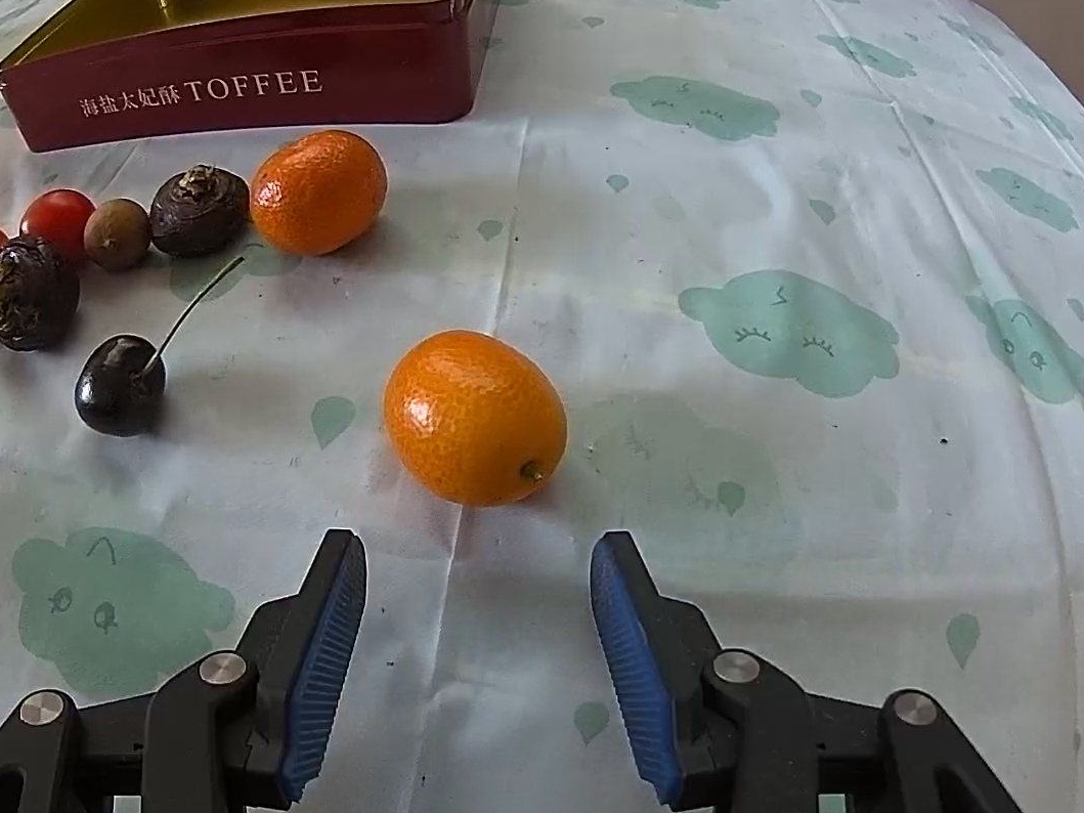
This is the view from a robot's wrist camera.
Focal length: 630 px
With y growing downward, would a filter keeping objects whose y is smaller than the y of the orange seen at (471, 415) keep the dark wrinkled fruit seen at (33, 290)?

Yes

Suppose someone mistakenly exchanged the positions of the dark wrinkled fruit seen at (33, 290) and the orange seen at (471, 415). Would the orange seen at (471, 415) end up on the left or right of the dark wrinkled fruit seen at (33, 290) from this camera's view?

Left

Of the dark wrinkled fruit seen at (33, 290) or the orange seen at (471, 415), which one would someone be wrong to call the one on the right in this photo?

The dark wrinkled fruit

